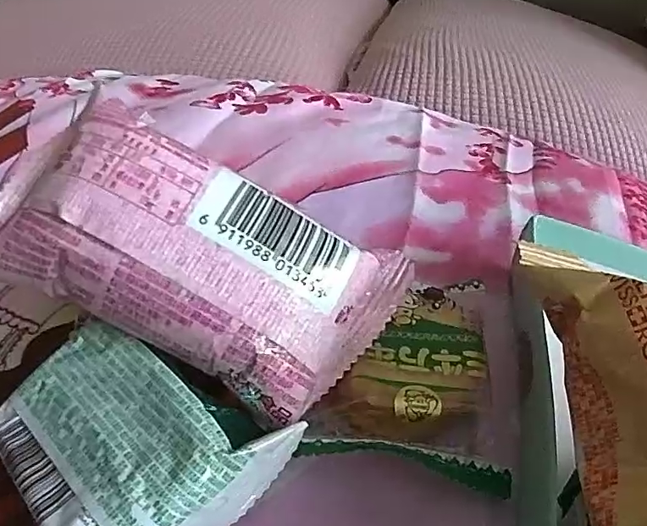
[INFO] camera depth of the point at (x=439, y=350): 15.3 centimeters
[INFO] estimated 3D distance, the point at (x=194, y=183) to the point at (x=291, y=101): 20.9 centimeters
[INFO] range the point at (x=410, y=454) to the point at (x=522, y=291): 7.8 centimeters
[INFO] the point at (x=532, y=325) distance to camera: 16.2 centimeters
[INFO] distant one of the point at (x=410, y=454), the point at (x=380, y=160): The point at (x=380, y=160)
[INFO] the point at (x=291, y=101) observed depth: 30.8 centimeters
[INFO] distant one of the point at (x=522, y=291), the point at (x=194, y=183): The point at (x=522, y=291)
